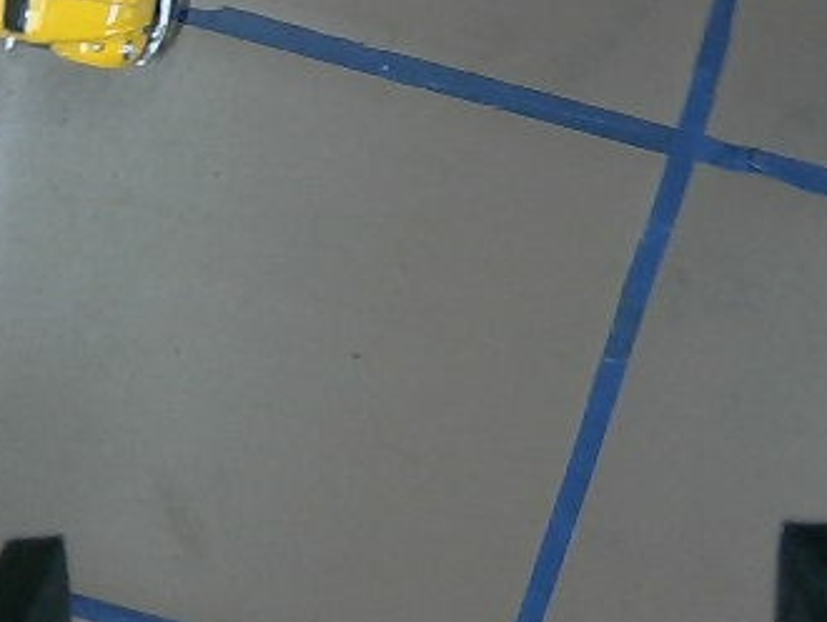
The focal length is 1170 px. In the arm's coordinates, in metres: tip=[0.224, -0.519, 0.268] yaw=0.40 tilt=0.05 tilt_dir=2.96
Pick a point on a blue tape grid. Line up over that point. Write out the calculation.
Blue tape grid: pixel (682, 144)
Spot straight below the gripper: (392, 229)
Error right in the image ~ 0.106 m
Error up in the image ~ 0.031 m
Image right, in the arm's axes = (cos(yaw), sin(yaw)) = (cos(0.40), sin(0.40)) = (0.921, 0.389)
Image up, in the arm's axes = (-sin(yaw), cos(yaw)) = (-0.389, 0.921)
Move = error right * image right + error up * image up = 0.106 * (0.921, 0.389) + 0.031 * (-0.389, 0.921) = (0.086, 0.070) m
Goal = tip + move = (0.224, -0.519) + (0.086, 0.070) = (0.310, -0.449) m
Distance to move = sqrt(0.086**2 + 0.070**2) = 0.111 m
Lined up before moving (within 0.02 m)? 0.111 >= 0.02, so no
